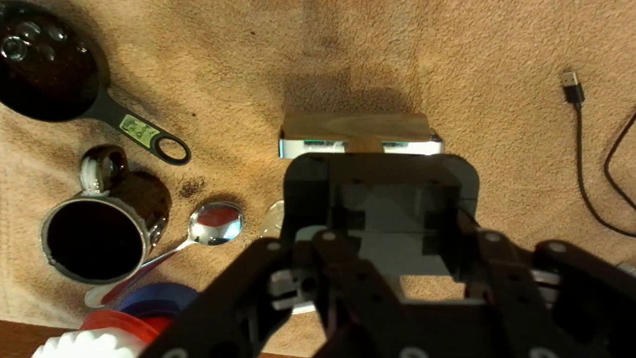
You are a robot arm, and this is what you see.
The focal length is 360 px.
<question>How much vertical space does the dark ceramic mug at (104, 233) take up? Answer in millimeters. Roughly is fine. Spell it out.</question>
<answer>Eighty-three millimetres.</answer>
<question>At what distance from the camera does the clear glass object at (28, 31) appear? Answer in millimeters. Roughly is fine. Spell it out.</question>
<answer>Two hundred eighty-four millimetres.</answer>
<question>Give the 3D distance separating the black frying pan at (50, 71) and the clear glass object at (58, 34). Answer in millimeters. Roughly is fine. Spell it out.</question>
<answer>Thirty millimetres.</answer>
